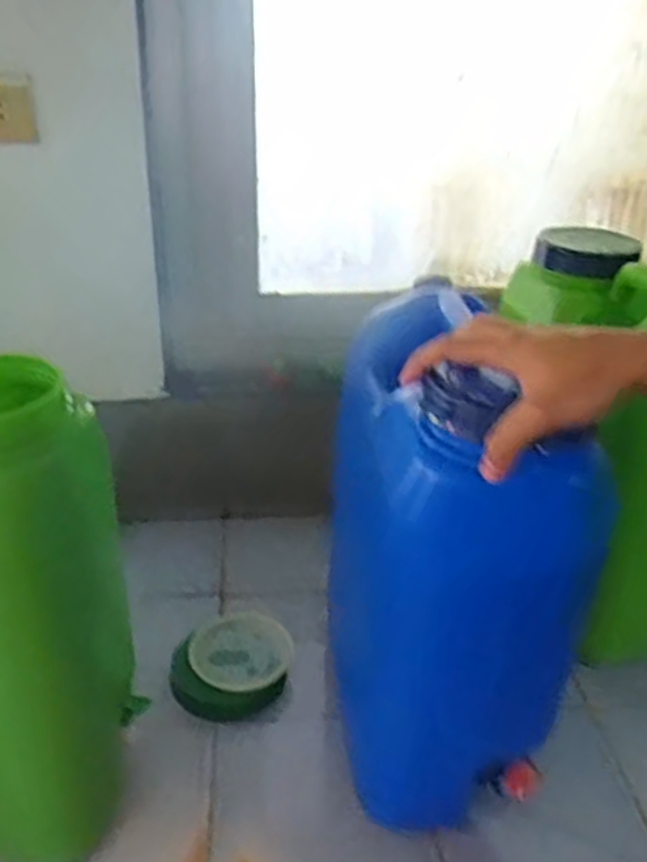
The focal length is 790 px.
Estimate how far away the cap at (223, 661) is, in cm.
88.6
